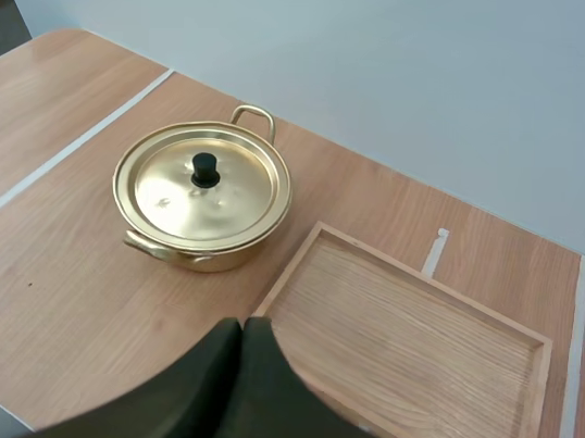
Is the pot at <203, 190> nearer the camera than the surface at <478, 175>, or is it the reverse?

pot at <203, 190>

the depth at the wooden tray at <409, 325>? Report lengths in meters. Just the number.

0.416

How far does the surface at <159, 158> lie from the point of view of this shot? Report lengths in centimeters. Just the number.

43.0

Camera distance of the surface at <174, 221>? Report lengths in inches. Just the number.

15.1

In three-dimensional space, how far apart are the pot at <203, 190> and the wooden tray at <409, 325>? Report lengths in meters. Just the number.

0.240

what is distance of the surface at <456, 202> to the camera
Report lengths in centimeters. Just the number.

53.3

